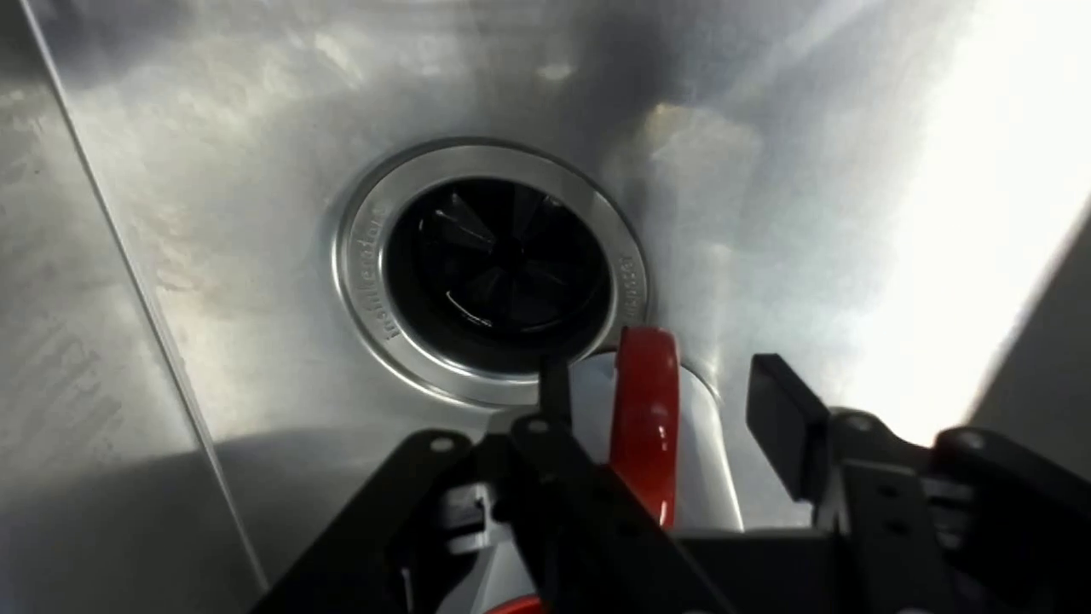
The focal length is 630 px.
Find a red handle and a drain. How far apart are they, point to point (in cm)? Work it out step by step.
Red handle: pixel (645, 397), depth ~ 15.4 cm
Drain: pixel (490, 267), depth ~ 26.1 cm
Offset in the image plane ~ 6.2 cm
Depth offset = 26.1 - 15.4 = 10.7 cm
Total distance = sqrt(offset in the image plane**2 + depth offset**2) = sqrt(6.2**2 + 10.7**2) = 12.4 cm
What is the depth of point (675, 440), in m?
0.15
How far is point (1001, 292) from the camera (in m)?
0.20
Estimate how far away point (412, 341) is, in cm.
25.5
